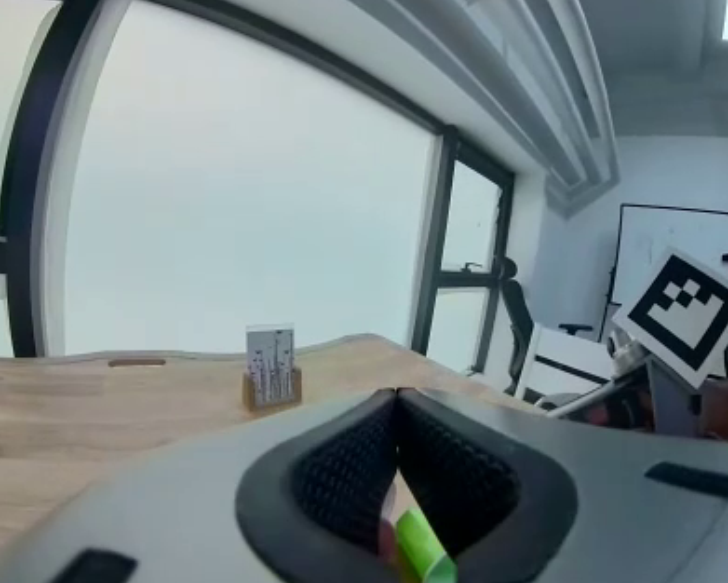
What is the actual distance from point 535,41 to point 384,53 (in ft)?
2.150

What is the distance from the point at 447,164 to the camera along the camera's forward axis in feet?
4.674

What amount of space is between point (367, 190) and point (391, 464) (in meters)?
1.241

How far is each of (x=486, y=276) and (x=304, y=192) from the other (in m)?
1.561

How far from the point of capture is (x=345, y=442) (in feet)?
0.266

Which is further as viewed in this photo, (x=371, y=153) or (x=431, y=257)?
(x=431, y=257)

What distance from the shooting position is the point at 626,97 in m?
1.792

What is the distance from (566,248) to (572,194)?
58.0cm

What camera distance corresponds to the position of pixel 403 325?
5.215 feet

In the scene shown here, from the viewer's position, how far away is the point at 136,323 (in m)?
0.781

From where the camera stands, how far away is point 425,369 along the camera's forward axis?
0.722m

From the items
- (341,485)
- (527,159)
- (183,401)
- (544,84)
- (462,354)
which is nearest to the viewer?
(341,485)

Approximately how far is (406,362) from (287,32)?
1186mm

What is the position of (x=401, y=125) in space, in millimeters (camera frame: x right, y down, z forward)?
(180, -834, 1256)

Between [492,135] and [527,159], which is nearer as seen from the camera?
[492,135]

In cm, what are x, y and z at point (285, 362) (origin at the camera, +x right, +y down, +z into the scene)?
(-14.4, 13.2, 51.2)

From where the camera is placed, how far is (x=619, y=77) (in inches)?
70.53

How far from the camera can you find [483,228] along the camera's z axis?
1.905 meters

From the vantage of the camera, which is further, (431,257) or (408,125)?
(431,257)

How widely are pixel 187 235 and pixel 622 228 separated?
303.9 cm

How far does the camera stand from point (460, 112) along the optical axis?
120.2 centimetres

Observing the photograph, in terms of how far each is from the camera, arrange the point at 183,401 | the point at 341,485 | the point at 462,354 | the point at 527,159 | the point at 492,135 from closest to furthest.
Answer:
the point at 341,485
the point at 183,401
the point at 492,135
the point at 527,159
the point at 462,354

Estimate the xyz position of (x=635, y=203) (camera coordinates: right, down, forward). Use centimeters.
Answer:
(237.8, -69.9, 174.8)
